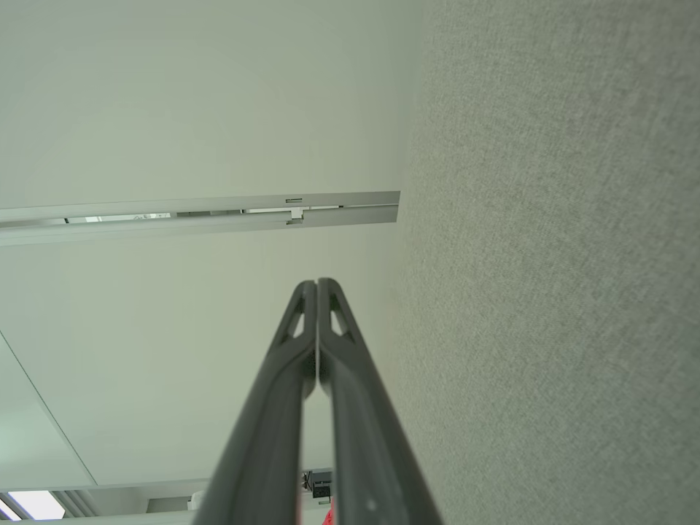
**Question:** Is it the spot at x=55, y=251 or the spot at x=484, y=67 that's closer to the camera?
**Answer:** the spot at x=484, y=67

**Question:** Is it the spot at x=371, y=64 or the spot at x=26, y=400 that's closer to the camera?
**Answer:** the spot at x=371, y=64

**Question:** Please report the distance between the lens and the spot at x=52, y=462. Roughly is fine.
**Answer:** 41 in

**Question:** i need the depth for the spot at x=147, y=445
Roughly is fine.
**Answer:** 42 in

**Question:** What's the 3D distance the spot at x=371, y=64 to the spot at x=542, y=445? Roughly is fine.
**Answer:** 25 in

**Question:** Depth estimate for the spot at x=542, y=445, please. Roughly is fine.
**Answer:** 8 in

